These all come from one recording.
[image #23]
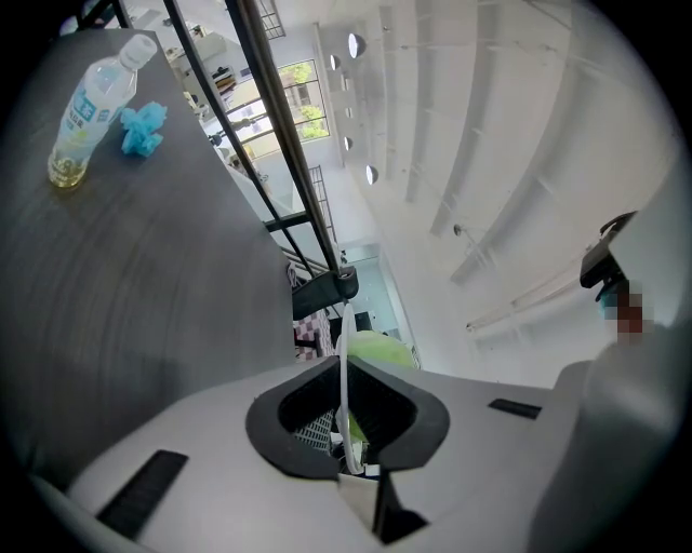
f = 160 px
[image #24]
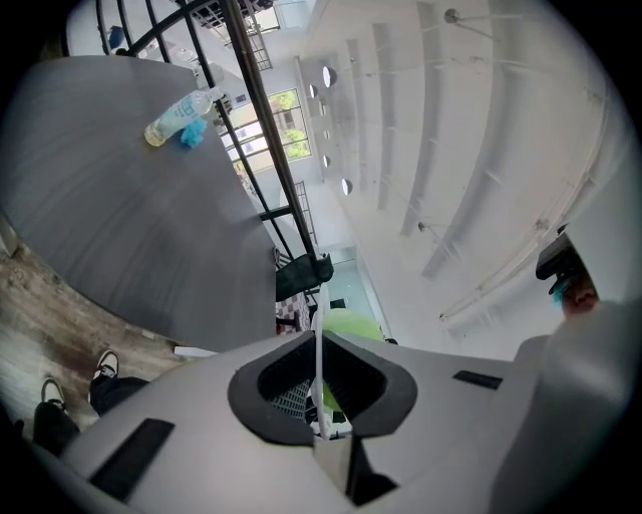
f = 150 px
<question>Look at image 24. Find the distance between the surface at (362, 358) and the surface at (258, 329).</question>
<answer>55.5 centimetres</answer>
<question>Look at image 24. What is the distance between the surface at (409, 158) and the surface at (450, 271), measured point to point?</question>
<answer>229.6 centimetres</answer>
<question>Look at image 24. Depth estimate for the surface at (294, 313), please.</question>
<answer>118.0 centimetres</answer>
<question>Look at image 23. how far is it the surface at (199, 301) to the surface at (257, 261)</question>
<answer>27.0 centimetres</answer>
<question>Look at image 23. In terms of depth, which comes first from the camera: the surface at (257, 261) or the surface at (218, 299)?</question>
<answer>the surface at (218, 299)</answer>
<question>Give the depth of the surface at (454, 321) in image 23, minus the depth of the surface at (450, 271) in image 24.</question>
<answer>76.5 centimetres</answer>
